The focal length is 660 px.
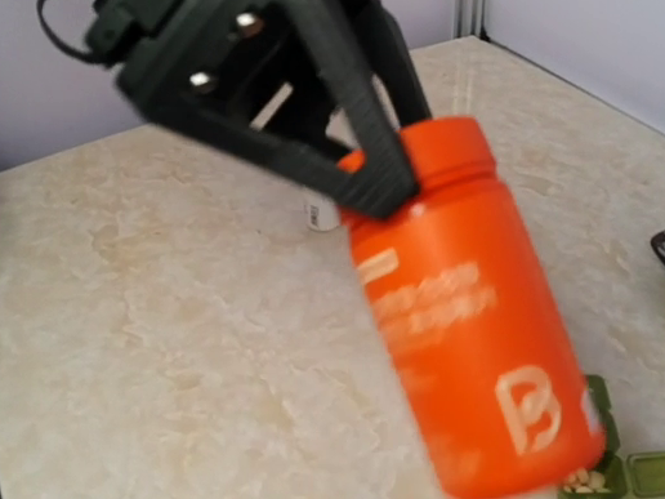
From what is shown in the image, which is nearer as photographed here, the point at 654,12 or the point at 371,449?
the point at 371,449

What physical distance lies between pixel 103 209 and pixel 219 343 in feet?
0.731

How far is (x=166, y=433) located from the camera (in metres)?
0.411

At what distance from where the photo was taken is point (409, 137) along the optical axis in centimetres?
17.5

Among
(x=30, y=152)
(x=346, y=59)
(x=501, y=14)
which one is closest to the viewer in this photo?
(x=346, y=59)

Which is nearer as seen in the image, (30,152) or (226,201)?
(226,201)

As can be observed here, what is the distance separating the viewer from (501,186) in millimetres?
182

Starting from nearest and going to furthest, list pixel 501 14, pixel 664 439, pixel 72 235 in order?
pixel 664 439 → pixel 72 235 → pixel 501 14

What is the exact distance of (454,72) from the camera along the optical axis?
80.9 cm

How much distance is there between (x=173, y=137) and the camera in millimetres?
712

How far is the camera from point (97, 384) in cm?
44.4

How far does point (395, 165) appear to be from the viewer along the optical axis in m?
0.170

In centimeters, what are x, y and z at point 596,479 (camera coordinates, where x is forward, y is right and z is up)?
(35.7, 15.4, -13.4)

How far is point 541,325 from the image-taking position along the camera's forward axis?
17.1 centimetres

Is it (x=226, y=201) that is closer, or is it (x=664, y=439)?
(x=664, y=439)

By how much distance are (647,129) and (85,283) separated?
60.2 centimetres

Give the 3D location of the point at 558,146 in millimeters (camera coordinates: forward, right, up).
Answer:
(663, 236, 107)

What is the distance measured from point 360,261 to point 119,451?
28.7 centimetres

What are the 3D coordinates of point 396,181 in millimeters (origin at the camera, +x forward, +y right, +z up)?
(171, 17, 18)

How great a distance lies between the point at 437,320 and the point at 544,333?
0.029m

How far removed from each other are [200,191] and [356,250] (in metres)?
0.460

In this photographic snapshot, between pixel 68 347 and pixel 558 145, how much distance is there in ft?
1.675

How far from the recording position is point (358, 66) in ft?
0.554
